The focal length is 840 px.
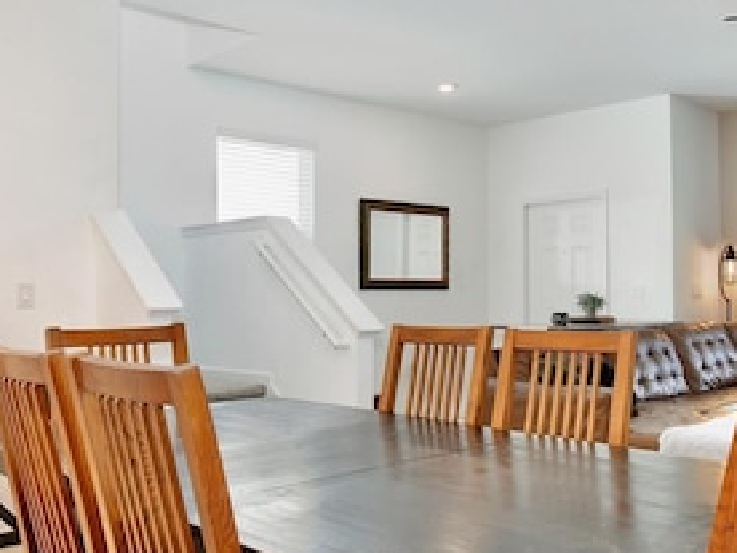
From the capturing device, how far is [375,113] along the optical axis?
7105 mm

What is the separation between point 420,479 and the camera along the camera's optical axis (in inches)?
66.1

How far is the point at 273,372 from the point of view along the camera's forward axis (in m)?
4.59

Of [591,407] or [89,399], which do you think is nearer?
[89,399]

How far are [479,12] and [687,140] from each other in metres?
2.96

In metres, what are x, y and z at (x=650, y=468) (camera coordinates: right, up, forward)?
(0.60, -0.41, 1.75)

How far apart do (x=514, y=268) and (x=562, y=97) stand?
5.72 ft

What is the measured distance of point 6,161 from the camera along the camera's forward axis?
4.20m

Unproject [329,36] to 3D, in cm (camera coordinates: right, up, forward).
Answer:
(-22, 149, 521)

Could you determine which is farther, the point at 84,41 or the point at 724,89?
the point at 724,89

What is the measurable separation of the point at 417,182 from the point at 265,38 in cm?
251

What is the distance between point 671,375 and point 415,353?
3.31m

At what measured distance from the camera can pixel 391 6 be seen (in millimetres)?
4631

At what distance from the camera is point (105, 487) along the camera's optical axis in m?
1.41

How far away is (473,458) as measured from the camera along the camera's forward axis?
1874 millimetres

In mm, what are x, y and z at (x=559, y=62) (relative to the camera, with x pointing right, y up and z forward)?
(1336, 1484, 5729)

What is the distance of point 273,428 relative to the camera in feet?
7.61

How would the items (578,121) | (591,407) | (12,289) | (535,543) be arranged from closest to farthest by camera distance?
(535,543) → (591,407) → (12,289) → (578,121)

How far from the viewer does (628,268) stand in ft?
22.6

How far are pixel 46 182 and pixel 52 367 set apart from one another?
309cm

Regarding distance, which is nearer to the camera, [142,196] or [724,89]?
[142,196]

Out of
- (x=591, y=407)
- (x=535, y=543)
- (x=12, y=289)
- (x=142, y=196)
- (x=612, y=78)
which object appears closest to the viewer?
(x=535, y=543)

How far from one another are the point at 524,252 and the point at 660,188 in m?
1.49
